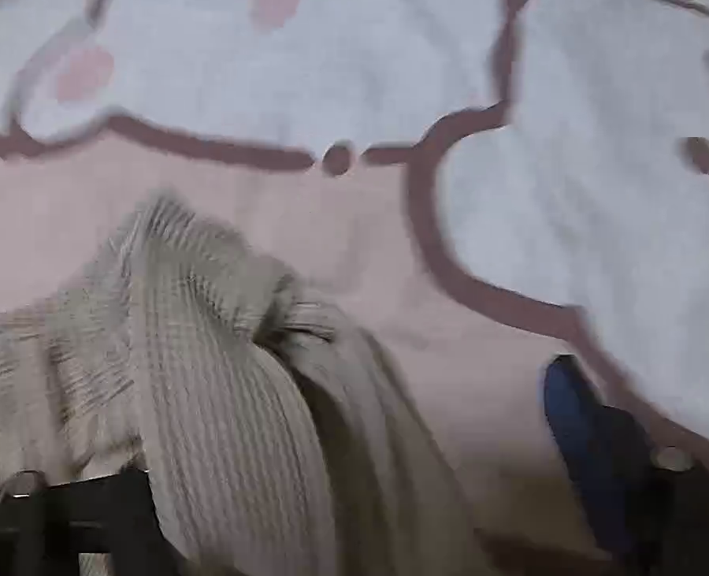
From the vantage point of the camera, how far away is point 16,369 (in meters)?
0.158

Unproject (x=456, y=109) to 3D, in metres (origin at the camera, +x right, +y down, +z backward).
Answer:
(0.044, -0.078, -0.200)

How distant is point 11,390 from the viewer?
0.153 m

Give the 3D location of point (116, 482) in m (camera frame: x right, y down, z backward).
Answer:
(-0.048, 0.039, -0.083)

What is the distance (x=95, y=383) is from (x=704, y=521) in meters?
0.181

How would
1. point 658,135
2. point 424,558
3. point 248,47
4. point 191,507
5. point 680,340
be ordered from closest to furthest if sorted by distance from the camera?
point 191,507
point 424,558
point 680,340
point 658,135
point 248,47

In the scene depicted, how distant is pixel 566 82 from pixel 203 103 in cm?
17.6

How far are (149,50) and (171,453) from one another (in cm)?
24.3

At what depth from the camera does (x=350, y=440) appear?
0.136 m

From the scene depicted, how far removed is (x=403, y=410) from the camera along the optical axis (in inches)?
5.90

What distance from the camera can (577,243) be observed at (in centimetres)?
16.9

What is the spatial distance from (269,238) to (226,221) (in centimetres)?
2.1

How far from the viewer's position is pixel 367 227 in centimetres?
18.2

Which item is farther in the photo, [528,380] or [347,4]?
[347,4]

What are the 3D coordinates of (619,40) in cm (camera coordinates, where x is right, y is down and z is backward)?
(14.2, -13.3, -21.1)

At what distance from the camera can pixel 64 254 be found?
19.3 cm

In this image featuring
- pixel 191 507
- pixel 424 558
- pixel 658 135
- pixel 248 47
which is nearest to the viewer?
pixel 191 507

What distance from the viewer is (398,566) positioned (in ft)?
0.403

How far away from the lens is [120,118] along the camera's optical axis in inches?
8.75

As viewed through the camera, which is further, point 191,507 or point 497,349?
point 497,349

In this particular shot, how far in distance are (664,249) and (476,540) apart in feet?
0.423

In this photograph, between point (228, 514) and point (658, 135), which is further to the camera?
point (658, 135)

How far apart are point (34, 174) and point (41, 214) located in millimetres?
31
